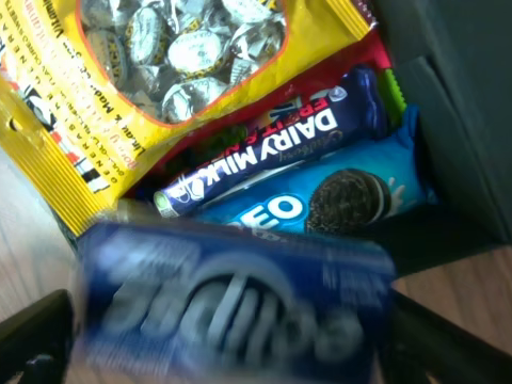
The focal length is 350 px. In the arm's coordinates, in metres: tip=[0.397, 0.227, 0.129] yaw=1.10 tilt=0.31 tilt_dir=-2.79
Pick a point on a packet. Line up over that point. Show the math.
Packet: at (224, 304)
Spot straight below the gripper: (216, 317)
Offset right in the image ≈ 0.005 m
Offset up in the image ≈ 0.014 m
Image right, in the arm's axes = (cos(yaw), sin(yaw)) = (cos(1.10), sin(1.10)) = (0.454, 0.891)
Image up, in the arm's axes = (-sin(yaw), cos(yaw)) = (-0.891, 0.454)
Move = offset right × image right + offset up × image up = 0.005 × (0.454, 0.891) + 0.014 × (-0.891, 0.454) = (-0.010, 0.011) m
Goal = tip + move = (0.397, 0.227) + (-0.010, 0.011) = (0.387, 0.238) m
Length of the move = √((-0.010)² + 0.011²) = 0.015 m
Lined up before moving (within 0.02 m)? 0.015 < 0.02, so yes
